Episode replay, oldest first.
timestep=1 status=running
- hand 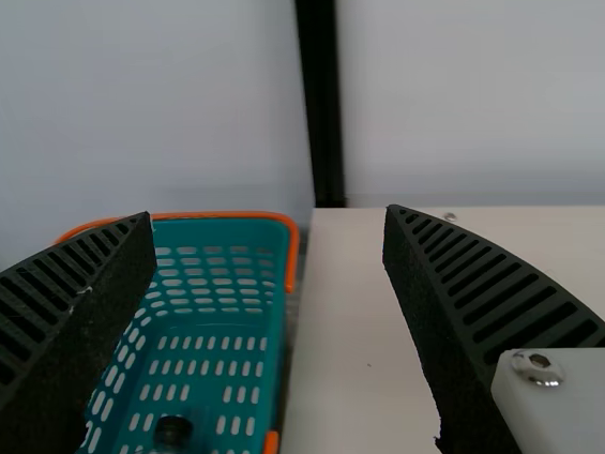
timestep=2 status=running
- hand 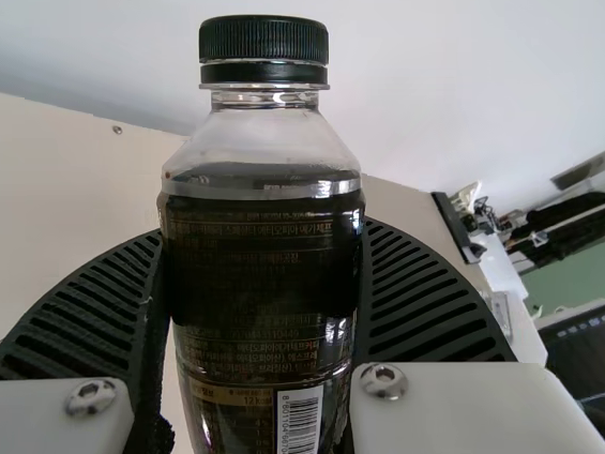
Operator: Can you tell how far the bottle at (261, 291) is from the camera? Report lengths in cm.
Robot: 10.3 cm.
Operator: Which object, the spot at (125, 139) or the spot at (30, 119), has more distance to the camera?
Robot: The spot at (125, 139).
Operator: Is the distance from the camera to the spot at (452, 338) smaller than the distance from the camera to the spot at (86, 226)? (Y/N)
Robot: Y.
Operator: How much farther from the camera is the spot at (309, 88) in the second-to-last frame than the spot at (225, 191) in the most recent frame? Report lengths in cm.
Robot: 38.1 cm.
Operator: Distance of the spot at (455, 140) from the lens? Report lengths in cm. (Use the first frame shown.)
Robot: 55.8 cm.
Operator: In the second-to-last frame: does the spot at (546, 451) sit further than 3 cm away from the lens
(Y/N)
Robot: Y.
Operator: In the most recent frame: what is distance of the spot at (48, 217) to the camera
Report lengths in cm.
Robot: 51.6 cm.
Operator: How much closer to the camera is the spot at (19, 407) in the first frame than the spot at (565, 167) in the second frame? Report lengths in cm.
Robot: 157.0 cm.
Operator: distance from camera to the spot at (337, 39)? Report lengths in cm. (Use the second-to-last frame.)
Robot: 47.9 cm.
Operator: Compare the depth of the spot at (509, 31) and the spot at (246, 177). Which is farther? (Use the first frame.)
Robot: The spot at (246, 177).
